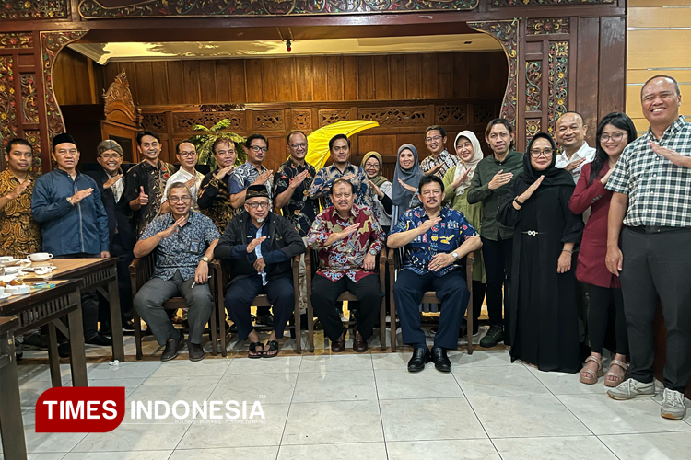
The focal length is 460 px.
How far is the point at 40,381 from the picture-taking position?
9.31ft

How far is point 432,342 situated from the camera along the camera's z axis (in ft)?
11.0

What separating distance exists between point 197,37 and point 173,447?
11.0 feet

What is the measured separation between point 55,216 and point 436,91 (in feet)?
17.3

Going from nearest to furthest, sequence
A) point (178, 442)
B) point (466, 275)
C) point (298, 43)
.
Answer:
point (178, 442), point (466, 275), point (298, 43)

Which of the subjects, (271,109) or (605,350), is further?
(271,109)

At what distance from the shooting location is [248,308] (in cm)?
313

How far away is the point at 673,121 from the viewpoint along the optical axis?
2.19 metres

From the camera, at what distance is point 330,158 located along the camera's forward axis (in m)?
6.62

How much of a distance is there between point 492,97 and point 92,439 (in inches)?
249

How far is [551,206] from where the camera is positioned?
270cm

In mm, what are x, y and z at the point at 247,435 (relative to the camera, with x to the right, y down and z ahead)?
(-453, 951, 2123)

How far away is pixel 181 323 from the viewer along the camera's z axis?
152 inches

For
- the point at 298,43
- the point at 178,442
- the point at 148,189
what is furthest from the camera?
the point at 298,43

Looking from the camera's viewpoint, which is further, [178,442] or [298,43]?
[298,43]

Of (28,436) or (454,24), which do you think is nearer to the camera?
(28,436)

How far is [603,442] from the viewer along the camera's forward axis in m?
1.99

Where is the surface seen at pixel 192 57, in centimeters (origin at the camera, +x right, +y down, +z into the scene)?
(-224, -253, 672)

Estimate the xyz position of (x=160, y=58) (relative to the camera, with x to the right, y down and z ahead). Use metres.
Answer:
(-2.70, -2.51, 6.73)

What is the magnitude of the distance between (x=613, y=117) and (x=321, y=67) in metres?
5.00

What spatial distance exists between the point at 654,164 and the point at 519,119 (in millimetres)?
1691

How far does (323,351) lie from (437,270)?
0.96 m

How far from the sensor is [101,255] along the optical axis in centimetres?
344
